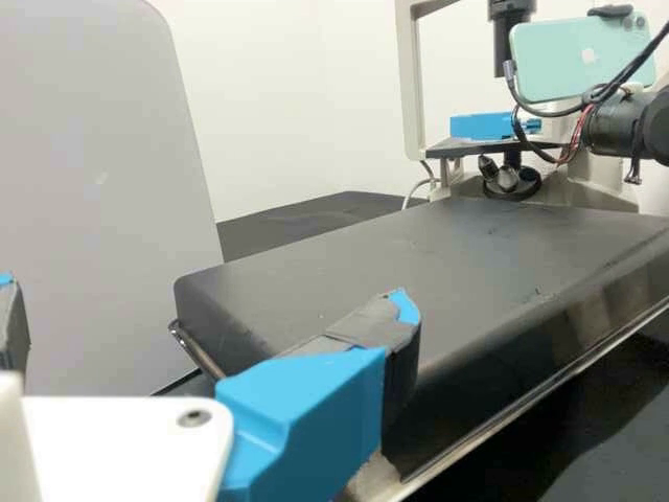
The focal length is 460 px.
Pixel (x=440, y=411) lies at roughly 225 millimeters from the camera.
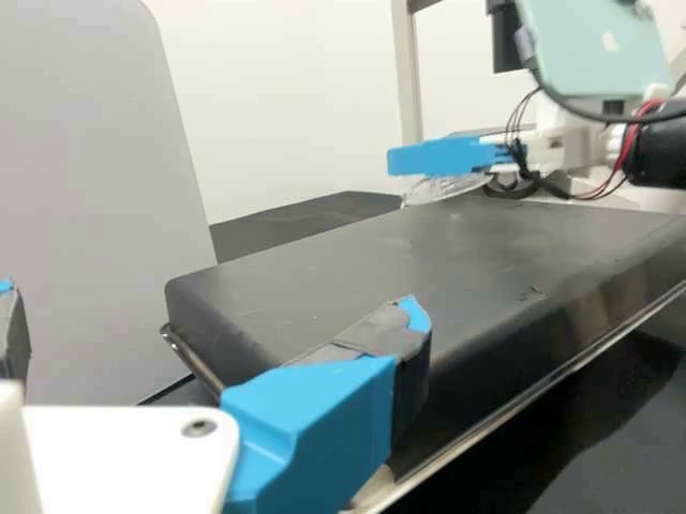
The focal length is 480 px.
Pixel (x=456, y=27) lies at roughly 1034 millimeters from the camera.
